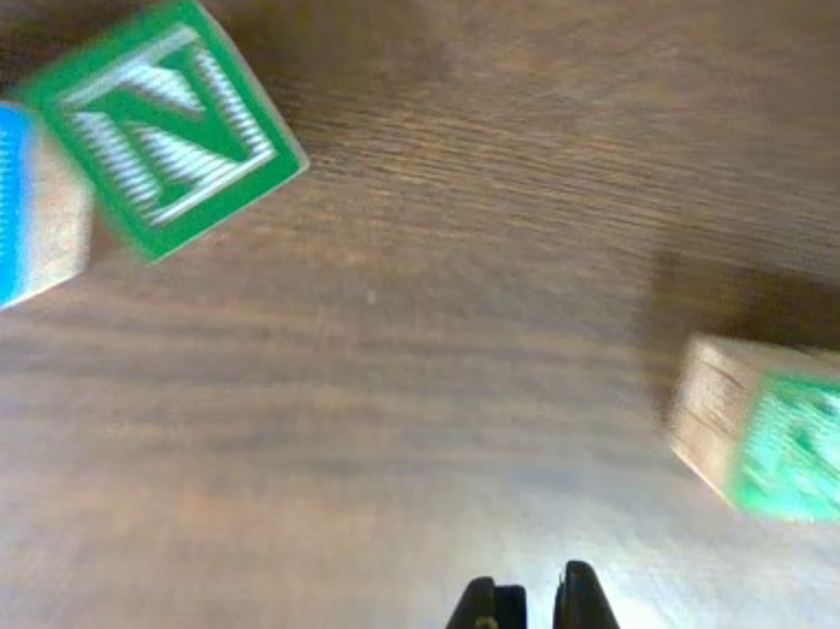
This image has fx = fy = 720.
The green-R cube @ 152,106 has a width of 29 mm.
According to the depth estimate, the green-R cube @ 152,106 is 106 mm from the camera.
